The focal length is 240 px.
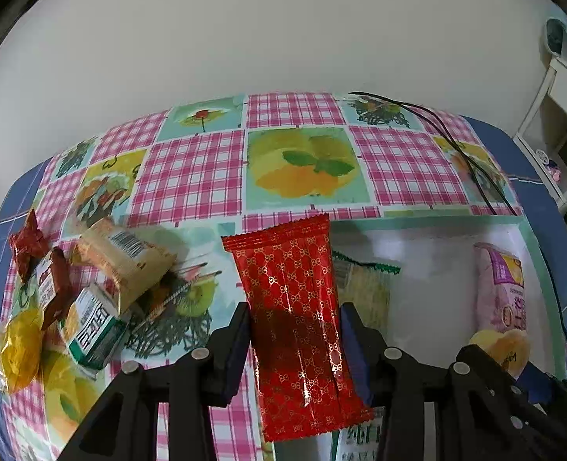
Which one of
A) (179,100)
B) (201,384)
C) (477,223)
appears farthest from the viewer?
(179,100)

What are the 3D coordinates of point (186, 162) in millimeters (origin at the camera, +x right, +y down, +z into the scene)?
(-104, -74, 237)

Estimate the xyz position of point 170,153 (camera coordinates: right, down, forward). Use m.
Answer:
(-0.132, -0.091, 0.248)

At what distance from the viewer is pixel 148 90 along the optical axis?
0.912ft

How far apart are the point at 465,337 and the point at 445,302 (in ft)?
0.119

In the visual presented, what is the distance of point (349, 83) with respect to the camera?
30.8 centimetres

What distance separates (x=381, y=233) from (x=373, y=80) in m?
0.277

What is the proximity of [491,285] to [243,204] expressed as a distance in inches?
8.81

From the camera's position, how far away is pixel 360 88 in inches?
12.35

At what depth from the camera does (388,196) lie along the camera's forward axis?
21.1 centimetres

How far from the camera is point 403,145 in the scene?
249 mm

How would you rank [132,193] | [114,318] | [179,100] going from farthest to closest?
[179,100] → [132,193] → [114,318]

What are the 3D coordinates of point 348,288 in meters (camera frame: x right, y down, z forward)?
(0.041, 0.037, 0.146)

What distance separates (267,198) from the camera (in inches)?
8.27

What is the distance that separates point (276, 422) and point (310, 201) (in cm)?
17.0

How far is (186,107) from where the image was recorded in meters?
0.302

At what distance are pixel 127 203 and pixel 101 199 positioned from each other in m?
0.048

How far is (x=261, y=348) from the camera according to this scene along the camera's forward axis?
104mm

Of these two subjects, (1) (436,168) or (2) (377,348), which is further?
(1) (436,168)

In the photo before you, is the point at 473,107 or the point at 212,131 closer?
the point at 212,131

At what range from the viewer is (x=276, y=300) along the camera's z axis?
0.110 m

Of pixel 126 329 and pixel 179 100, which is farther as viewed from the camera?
pixel 179 100

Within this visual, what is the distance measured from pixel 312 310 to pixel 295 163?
0.160m
